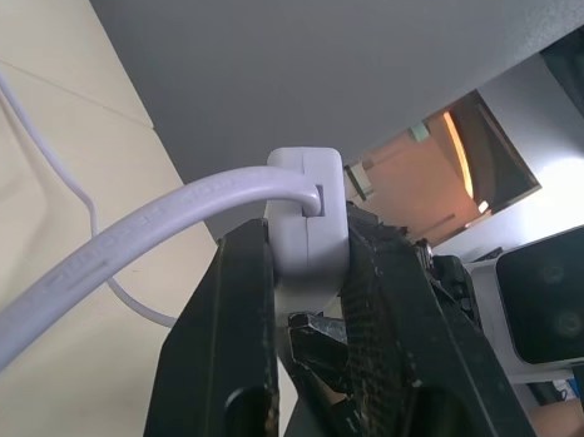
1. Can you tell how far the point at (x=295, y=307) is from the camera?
Roughly 0.10 meters from the viewpoint.
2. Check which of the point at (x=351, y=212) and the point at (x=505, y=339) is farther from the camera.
The point at (x=505, y=339) is the more distant one.
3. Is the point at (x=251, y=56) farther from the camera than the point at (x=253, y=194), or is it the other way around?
The point at (x=251, y=56) sits farther back.
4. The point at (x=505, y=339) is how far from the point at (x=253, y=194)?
approx 0.14 meters
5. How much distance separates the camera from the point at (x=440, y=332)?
That's 0.07 meters.
